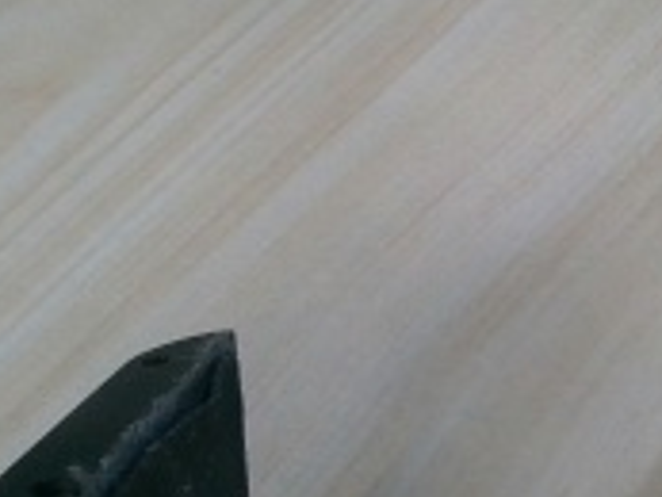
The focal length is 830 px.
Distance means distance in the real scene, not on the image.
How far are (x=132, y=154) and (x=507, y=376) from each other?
0.268ft

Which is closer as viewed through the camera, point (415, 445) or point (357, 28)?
point (415, 445)

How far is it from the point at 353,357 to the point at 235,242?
0.102 ft

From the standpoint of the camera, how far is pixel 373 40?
0.177 metres

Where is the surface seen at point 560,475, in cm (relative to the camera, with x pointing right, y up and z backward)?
(3.5, -3.5, -12.1)

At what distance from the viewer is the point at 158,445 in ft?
0.254

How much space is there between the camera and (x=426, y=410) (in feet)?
0.426

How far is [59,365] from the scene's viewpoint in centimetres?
14.2

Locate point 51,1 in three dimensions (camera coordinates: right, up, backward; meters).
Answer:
(-0.056, 0.050, -0.191)

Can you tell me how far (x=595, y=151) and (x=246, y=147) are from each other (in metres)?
0.066

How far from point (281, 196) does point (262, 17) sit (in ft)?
0.155

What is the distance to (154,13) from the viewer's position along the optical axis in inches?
7.35

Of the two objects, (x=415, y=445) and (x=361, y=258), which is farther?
(x=361, y=258)

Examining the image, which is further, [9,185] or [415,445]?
[9,185]

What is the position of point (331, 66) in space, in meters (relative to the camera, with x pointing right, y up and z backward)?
(0.001, 0.036, -0.174)

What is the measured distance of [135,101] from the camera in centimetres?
17.3

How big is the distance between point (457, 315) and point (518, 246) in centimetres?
1.8

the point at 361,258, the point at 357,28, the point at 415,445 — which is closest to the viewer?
the point at 415,445

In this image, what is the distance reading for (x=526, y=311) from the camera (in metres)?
0.138

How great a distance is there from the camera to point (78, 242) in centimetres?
15.5

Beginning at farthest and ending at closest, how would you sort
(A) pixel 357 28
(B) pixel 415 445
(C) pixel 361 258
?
(A) pixel 357 28 → (C) pixel 361 258 → (B) pixel 415 445

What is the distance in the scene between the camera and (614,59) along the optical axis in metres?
0.168

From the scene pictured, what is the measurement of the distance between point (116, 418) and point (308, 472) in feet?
0.181
